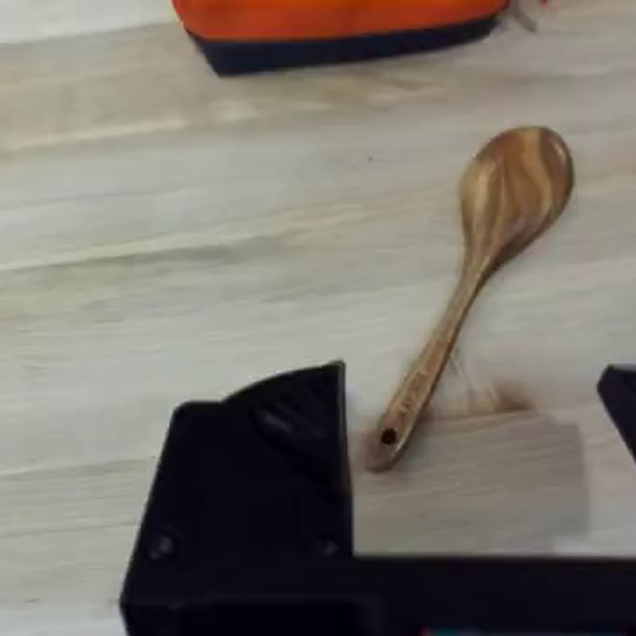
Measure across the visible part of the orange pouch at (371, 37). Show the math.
Real size: about 20.4 cm
Edges: (193, 37), (481, 37)
Apparent size = 481 - 193 = 288 px
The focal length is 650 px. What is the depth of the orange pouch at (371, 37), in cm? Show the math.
Depth = focal length * real size / apparent size = 650 * 20.4 / 288 = 46.0 cm
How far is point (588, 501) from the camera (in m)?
0.386
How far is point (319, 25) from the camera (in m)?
0.432
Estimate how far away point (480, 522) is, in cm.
38.7
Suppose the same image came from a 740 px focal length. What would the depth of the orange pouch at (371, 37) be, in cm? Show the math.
Depth = focal length * real size / apparent size = 740 * 20.4 / 288 = 52.4 cm
